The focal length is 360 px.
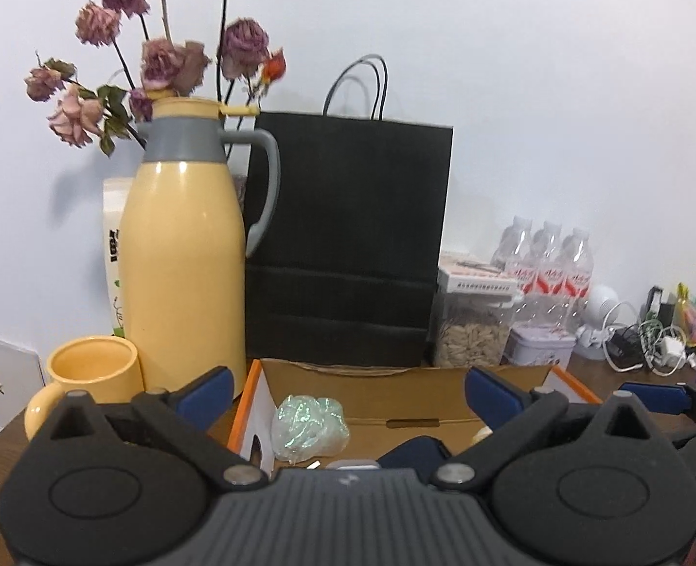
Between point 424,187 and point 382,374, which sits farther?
point 424,187

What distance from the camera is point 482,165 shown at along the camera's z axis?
0.543 metres

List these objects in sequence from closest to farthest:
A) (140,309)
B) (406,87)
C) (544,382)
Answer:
(140,309), (544,382), (406,87)

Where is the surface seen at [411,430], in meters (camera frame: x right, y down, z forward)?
(0.066, 0.156, 0.358)

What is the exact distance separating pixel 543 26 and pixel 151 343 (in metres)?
0.775

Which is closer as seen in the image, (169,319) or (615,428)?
(615,428)

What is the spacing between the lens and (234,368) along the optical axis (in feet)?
1.229

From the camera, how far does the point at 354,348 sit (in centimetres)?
48.6

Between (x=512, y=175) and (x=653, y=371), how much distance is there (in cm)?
47.0

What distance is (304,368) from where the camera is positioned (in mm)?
340

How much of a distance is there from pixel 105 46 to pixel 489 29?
0.699 metres

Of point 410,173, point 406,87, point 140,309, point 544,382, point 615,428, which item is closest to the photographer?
point 615,428

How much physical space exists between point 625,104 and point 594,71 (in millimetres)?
98

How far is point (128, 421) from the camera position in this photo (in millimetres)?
79

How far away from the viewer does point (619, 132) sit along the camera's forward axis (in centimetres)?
52.0

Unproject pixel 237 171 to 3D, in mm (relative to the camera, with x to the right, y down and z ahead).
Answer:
(-171, -171, 523)

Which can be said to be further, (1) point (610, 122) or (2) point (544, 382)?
(1) point (610, 122)

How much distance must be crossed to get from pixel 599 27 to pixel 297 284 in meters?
0.766

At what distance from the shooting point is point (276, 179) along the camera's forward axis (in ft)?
1.125

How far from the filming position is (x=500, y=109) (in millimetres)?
517

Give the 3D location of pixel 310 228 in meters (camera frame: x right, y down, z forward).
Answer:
(-0.048, -0.070, 0.458)

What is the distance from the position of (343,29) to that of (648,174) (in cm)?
66.4

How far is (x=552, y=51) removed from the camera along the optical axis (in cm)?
48.2
